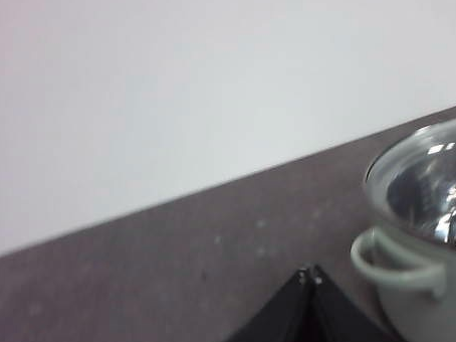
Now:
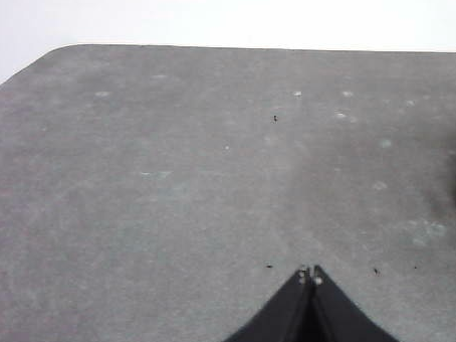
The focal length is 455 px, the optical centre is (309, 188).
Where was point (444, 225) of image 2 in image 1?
hidden
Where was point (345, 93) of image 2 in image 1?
[259, 223]
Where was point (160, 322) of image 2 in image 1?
out of view
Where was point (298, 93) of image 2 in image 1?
[218, 238]
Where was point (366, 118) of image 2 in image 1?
[283, 246]
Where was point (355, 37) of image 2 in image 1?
[252, 159]
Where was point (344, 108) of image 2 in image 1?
[262, 241]
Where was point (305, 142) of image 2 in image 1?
[237, 294]
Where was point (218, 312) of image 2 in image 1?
out of view
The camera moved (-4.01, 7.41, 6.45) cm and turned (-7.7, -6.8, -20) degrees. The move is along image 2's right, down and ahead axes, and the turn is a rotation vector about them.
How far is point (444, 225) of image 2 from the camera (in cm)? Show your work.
In image 1: hidden, so can't triangulate
Estimated depth ≈ 35.7 cm
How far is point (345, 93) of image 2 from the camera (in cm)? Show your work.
In image 1: (259, 223)
Lens distortion: small
With the camera's turn undone = (259, 223) rotated by (7.7, 6.8, 20) degrees = (314, 153)
Shift in y = 153 - 93 = 60 px
Pixels from centre = 153 - 188 = -35 px
Depth = (focal length * move down - pixels from centre * move ahead) / shift = (455 * 7.41 - (-35) * 6.45) / 60 = (3371.55 - (-225.75)) / 60 = 3597.3 / 60 = 60.0 cm
